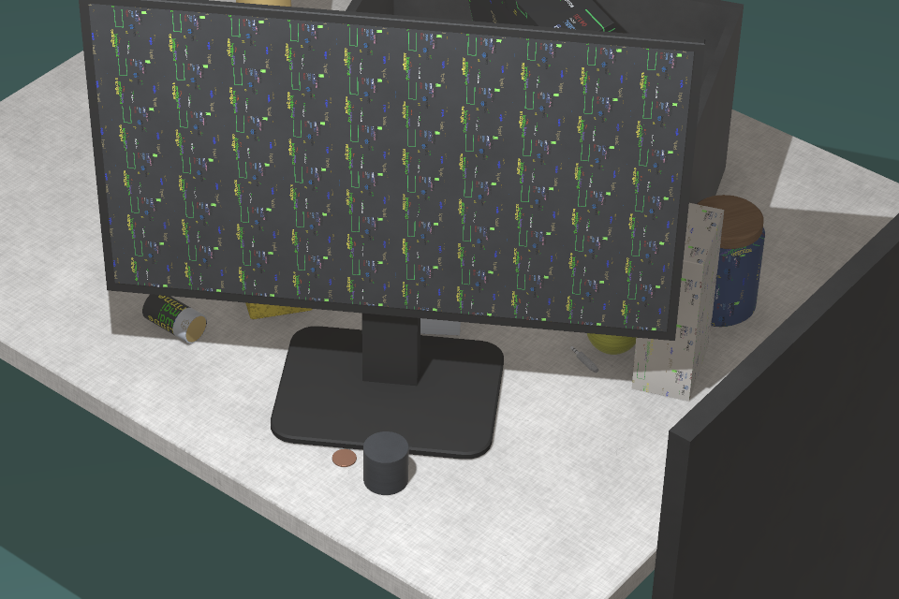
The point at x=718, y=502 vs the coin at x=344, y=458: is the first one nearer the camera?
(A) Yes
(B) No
(A)
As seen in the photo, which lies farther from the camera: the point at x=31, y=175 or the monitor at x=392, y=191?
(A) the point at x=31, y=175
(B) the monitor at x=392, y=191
(A)
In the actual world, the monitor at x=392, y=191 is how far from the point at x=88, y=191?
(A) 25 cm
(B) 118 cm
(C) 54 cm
(C)
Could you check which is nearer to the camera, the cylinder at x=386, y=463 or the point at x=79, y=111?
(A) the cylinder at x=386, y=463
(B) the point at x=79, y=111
(A)
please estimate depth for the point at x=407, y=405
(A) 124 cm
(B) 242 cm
(B)
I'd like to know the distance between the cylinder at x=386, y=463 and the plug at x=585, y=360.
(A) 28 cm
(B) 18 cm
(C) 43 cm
(A)
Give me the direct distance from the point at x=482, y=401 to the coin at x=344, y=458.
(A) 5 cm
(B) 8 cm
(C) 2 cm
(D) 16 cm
(D)
